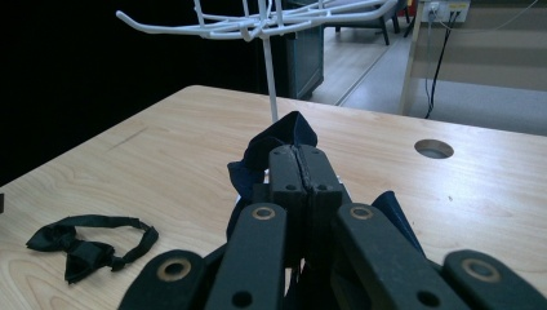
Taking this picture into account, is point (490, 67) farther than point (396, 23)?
No

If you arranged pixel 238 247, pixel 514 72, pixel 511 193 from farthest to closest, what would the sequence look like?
pixel 514 72 → pixel 511 193 → pixel 238 247

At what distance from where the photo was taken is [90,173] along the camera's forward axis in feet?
1.396

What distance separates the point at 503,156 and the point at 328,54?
2748mm

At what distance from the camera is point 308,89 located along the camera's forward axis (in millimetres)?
1976

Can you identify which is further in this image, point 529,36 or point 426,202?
point 529,36

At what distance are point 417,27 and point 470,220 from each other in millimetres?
1266

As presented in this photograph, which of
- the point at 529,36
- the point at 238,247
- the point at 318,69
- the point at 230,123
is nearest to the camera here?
the point at 238,247

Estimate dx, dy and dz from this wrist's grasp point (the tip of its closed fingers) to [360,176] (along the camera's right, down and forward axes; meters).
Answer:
(0.104, 0.021, 0.249)

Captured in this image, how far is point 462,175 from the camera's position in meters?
0.346

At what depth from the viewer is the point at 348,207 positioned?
7.5cm

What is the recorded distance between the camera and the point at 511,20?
110.0 cm

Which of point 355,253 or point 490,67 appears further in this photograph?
point 490,67

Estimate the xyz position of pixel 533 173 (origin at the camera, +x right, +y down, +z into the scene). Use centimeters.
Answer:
(31.4, 2.3, 33.6)

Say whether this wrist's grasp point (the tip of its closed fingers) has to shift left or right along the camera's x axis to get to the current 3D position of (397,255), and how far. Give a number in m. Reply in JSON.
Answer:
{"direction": "right", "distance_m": 0.017}

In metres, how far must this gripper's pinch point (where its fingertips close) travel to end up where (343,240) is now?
0.047

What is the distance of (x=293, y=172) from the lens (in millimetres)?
92

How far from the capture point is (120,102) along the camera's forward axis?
122.8cm

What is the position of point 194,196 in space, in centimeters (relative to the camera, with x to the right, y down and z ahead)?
(-10.1, 5.4, 36.0)

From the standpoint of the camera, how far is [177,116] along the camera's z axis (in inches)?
21.93

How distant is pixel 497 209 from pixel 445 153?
0.109 metres

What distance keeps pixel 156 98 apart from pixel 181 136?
1.020m

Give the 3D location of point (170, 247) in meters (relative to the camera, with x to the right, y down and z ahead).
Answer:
(-0.109, 0.099, 0.300)

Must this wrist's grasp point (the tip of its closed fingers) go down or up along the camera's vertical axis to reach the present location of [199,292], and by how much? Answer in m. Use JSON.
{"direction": "down", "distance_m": 0.020}

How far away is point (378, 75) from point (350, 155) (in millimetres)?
2168

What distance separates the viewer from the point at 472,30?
117.9 centimetres

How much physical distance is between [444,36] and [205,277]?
1513mm
